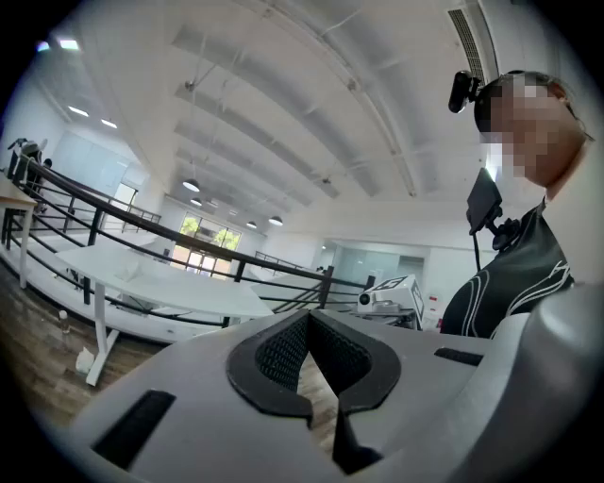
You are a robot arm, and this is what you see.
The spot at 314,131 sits 104 inches from the camera.
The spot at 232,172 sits 191 inches from the camera.
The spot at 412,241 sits 126 inches from the camera.
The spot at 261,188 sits 219 inches from the camera.
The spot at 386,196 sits 157 inches from the camera.
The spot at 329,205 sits 217 inches from the camera.
